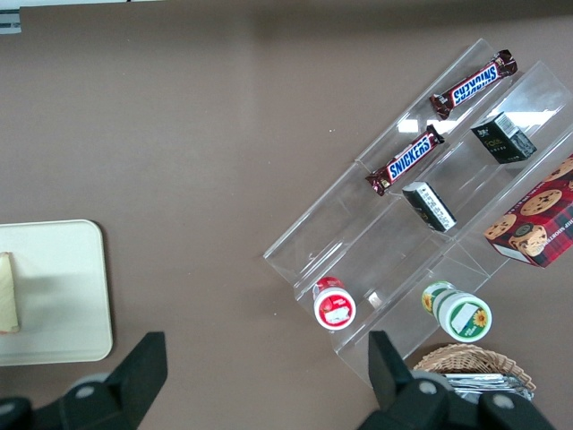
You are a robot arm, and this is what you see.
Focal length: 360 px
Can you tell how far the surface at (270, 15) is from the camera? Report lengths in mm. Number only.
585
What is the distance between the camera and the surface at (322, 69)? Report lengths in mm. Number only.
595
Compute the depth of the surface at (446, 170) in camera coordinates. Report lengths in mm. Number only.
599
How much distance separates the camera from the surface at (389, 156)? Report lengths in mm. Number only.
602
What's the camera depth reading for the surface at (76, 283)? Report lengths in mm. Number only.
608
